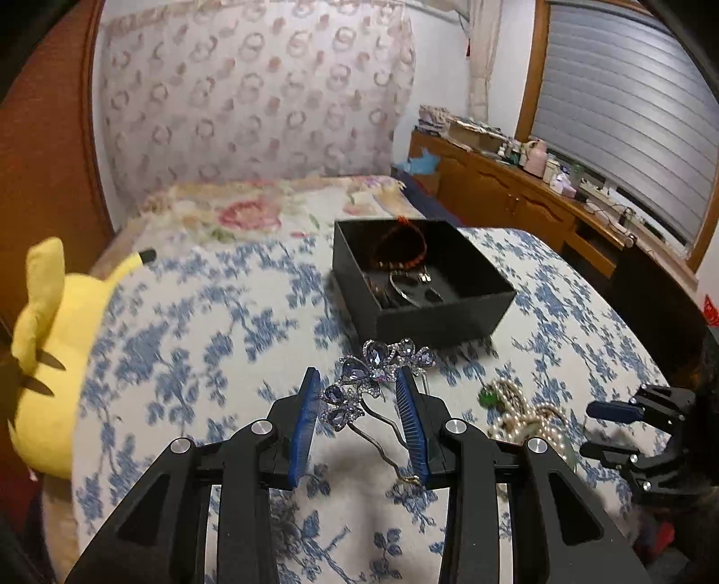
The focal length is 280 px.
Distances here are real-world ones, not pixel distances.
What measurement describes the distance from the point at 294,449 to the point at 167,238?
0.98 metres

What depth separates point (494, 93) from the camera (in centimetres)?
147.6

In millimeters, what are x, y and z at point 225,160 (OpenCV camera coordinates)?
(-940, -1026, 1588)

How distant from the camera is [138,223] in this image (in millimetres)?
805

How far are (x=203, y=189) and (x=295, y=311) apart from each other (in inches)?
47.62

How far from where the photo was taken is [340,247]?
0.24m

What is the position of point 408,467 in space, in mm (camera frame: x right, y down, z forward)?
(31, 103, 153)

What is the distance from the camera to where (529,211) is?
123.0 centimetres

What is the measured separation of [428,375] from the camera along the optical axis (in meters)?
0.21

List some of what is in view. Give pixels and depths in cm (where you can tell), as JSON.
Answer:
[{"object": "purple jewelled hair comb", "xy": [382, 373], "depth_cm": 12.9}, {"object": "red cord bracelet", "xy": [405, 243]}, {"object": "black box", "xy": [423, 288], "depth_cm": 27.9}]

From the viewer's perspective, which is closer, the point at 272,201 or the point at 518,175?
the point at 272,201

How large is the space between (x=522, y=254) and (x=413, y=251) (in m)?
0.22

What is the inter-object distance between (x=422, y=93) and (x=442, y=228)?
2.24 meters

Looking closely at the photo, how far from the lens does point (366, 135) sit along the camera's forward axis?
1.84 metres

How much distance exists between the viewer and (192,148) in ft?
4.64

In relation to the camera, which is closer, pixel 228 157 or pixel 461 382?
pixel 461 382

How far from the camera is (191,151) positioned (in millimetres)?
1429

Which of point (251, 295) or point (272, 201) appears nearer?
point (251, 295)
